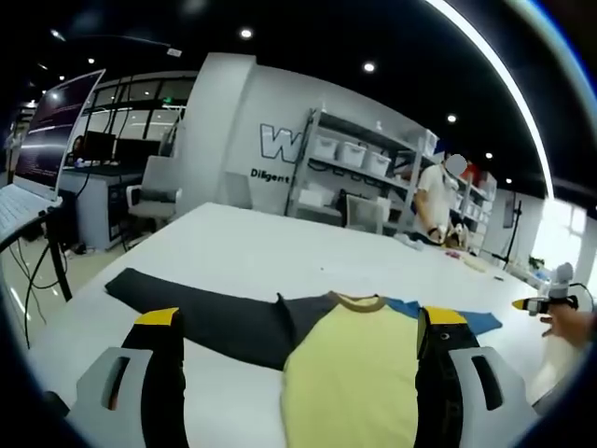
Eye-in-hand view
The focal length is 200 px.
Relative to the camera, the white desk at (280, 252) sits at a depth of 0.564 m.
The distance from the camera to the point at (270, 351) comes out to 0.215 m.
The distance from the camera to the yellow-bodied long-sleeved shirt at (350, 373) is 0.194 m.
